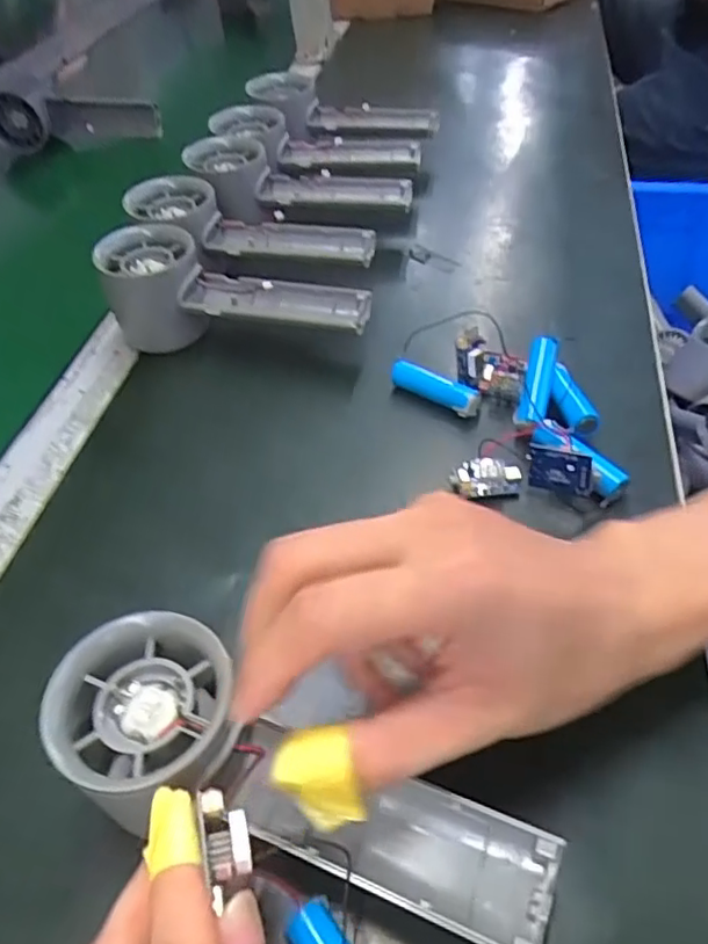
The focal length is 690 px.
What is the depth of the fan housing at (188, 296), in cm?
41.4
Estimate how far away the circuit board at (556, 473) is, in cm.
31.8
